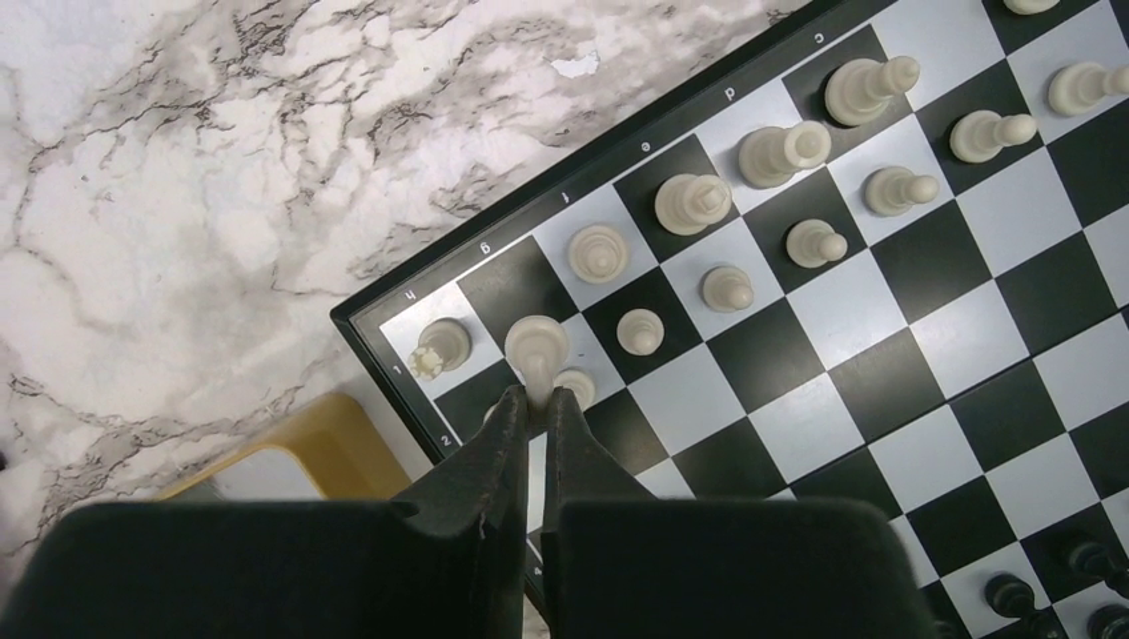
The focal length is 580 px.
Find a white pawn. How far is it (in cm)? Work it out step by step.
Location: (985, 132)
Edges: (982, 110), (1000, 149)
Apparent size = √((1000 - 982)² + (149 - 110)²) = 43 px
Physical size ≈ 1.3 cm
Distance = focal length · physical size / apparent size = 580 · 1.3 / 43 = 17.5 cm
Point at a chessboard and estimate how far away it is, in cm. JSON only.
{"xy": [907, 385], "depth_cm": 20.3}
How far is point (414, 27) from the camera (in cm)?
20.2
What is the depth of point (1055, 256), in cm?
19.3
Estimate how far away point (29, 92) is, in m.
0.211
